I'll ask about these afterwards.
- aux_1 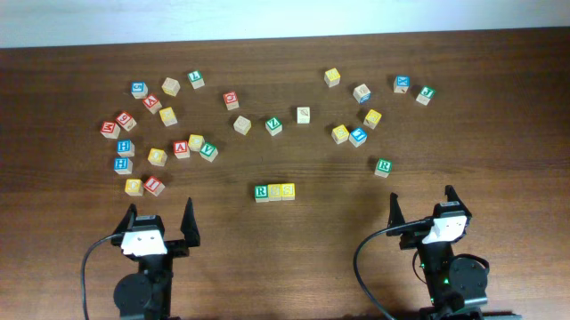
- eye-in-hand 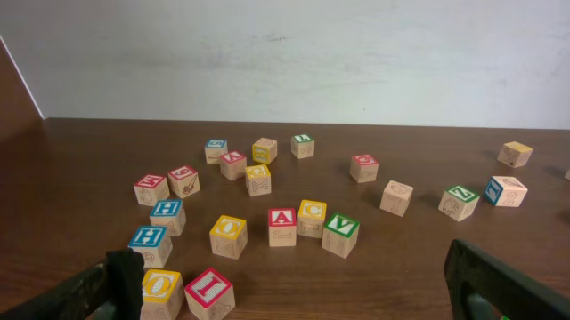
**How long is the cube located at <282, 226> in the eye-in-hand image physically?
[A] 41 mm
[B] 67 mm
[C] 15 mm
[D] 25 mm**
[A] 41 mm

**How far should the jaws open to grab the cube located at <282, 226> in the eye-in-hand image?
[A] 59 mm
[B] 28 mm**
[B] 28 mm

